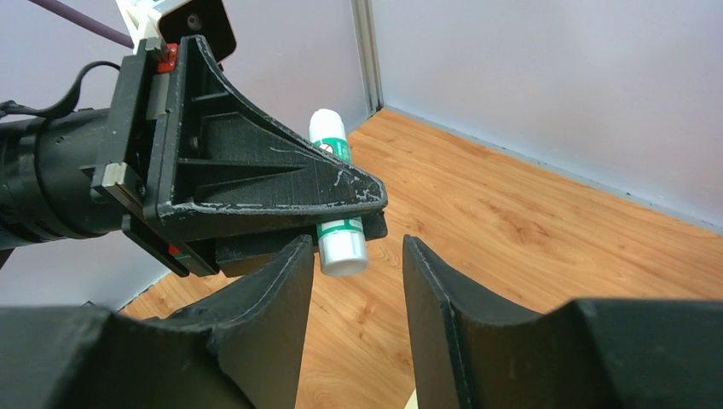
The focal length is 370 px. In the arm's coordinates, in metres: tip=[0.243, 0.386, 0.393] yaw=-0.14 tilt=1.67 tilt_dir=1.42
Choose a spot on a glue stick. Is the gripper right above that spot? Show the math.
Glue stick: at (342, 242)
Going straight down, the gripper lands at: (343, 246)
Offset right in the image ~ 0.000 m
Offset up in the image ~ -0.001 m
Image right, in the arm's axes = (cos(yaw), sin(yaw)) = (cos(-0.14), sin(-0.14)) = (0.990, -0.140)
Image up, in the arm's axes = (-sin(yaw), cos(yaw)) = (0.140, 0.990)
Move = offset right * image right + offset up * image up = 0.000 * (0.990, -0.140) + (-0.001) * (0.140, 0.990) = (0.000, -0.001) m
Goal = tip + move = (0.243, 0.386) + (0.000, -0.001) = (0.243, 0.385) m
Distance to move = sqrt(0.000**2 + (-0.001)**2) = 0.001 m
Lined up (within 0.02 m)? 0.001 < 0.02, so yes
